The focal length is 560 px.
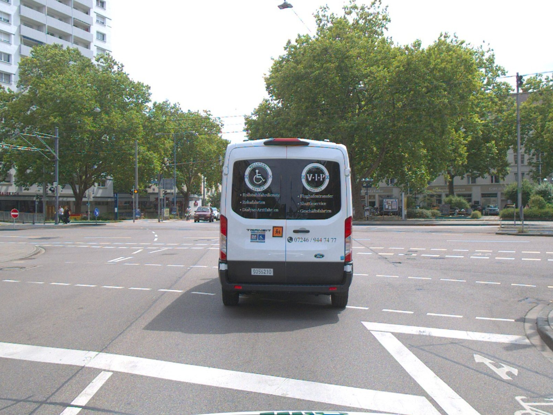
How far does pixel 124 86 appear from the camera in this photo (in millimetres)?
72798

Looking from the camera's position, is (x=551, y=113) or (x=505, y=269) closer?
(x=505, y=269)

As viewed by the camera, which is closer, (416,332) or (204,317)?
(416,332)

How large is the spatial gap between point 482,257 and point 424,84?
3432 centimetres

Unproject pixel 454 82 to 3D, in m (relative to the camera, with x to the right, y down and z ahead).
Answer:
(15.73, -10.58, 49.40)

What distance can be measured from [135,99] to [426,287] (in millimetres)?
72622

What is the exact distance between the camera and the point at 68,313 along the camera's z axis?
27.3ft

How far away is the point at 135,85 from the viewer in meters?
75.9

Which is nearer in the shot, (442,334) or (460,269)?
(442,334)

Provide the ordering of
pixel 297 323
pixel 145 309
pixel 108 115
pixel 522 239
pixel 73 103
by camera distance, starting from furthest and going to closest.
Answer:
pixel 108 115, pixel 73 103, pixel 522 239, pixel 145 309, pixel 297 323

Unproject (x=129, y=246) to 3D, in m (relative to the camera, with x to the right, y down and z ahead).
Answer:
(-5.80, 1.45, 21.97)

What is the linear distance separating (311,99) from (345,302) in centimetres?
4449

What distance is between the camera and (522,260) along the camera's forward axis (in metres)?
14.9

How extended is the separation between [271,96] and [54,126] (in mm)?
25186

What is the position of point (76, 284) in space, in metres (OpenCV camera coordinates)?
(-4.16, 1.52, 11.59)

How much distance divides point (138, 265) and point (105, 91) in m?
60.2

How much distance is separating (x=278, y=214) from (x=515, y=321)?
11.8 feet

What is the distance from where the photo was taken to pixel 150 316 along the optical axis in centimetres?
794

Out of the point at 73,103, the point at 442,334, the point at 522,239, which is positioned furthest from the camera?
the point at 73,103

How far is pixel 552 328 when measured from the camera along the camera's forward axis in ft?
22.5

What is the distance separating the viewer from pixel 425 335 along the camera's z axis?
22.5ft

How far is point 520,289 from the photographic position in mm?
10737

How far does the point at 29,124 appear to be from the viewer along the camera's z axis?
73.6 m
